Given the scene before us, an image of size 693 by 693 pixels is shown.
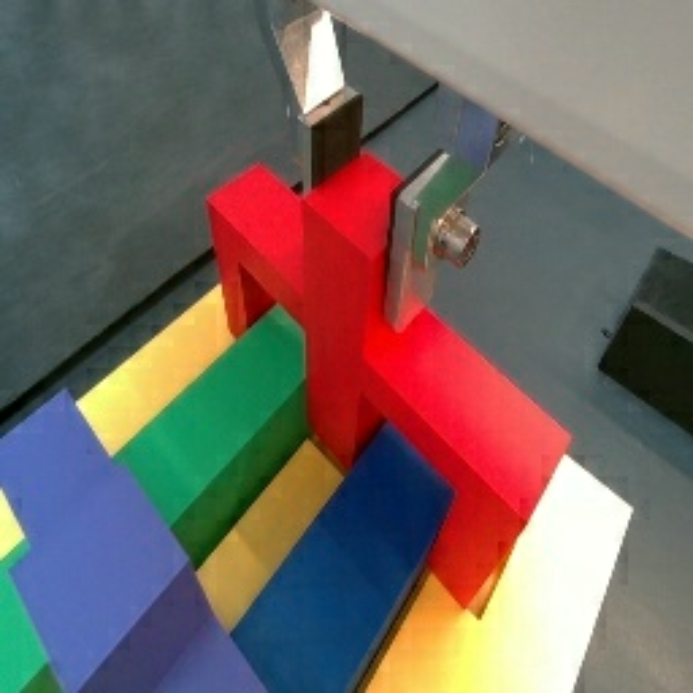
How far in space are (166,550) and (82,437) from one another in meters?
0.073

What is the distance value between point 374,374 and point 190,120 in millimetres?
281

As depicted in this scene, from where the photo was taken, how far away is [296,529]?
186 millimetres

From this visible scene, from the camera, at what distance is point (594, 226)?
1.288ft

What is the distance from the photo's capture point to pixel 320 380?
175 millimetres

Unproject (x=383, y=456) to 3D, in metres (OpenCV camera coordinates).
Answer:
(0.018, 0.032, 0.171)

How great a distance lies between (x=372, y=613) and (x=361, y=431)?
55mm

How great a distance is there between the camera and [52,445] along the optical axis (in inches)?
5.99

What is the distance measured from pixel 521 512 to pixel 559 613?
75mm

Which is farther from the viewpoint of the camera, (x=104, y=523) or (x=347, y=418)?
(x=347, y=418)

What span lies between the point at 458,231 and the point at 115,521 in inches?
4.09

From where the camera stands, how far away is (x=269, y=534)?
18.4 centimetres

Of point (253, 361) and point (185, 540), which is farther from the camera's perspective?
point (253, 361)

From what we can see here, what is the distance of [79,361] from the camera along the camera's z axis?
0.298m

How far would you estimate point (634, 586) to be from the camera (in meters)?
0.227

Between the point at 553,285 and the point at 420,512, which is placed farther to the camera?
the point at 553,285

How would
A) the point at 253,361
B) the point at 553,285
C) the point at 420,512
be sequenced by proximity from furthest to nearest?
the point at 553,285
the point at 253,361
the point at 420,512

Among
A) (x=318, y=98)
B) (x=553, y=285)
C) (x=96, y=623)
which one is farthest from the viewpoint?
(x=553, y=285)

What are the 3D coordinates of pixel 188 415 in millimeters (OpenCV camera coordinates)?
(-64, 21, 179)

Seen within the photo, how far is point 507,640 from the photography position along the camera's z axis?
0.163 metres

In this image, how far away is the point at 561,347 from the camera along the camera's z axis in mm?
314

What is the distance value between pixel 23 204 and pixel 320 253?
0.251m

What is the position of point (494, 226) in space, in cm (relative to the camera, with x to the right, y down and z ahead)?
(14.3, -8.5, 38.8)
